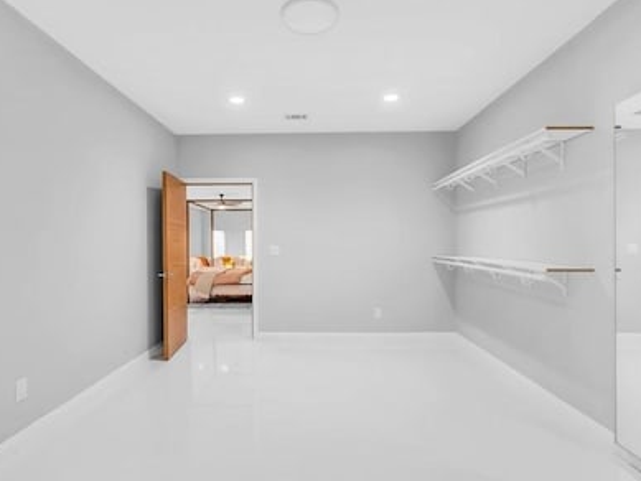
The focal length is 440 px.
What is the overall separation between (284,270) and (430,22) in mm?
3271

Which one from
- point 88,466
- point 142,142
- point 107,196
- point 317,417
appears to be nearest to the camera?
point 88,466

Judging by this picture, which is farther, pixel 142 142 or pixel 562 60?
pixel 142 142

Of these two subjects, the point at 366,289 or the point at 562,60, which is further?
the point at 366,289

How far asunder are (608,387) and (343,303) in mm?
3018

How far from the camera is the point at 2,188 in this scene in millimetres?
2267

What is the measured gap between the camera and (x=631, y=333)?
2323 millimetres

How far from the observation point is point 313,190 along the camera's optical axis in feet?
17.1

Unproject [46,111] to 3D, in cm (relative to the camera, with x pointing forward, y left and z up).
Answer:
(266, 170, 80)

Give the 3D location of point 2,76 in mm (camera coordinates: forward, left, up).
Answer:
(2283, 1695, 870)

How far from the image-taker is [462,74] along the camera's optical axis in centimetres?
343

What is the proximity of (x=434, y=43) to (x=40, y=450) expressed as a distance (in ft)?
11.1

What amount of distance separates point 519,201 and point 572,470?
6.78 ft

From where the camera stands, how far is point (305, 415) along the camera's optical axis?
113 inches

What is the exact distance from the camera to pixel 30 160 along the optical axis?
8.22 feet

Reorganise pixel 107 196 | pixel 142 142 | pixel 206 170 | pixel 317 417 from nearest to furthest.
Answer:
1. pixel 317 417
2. pixel 107 196
3. pixel 142 142
4. pixel 206 170

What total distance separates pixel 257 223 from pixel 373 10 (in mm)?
3064

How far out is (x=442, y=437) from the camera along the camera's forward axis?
8.36 ft

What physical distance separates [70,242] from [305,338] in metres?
2.90

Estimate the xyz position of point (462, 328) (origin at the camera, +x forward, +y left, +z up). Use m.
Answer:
(4.99, -1.60, -1.01)

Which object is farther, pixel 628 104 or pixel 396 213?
pixel 396 213

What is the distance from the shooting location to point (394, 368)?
4.00 metres

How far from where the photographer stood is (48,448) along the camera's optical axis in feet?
7.70
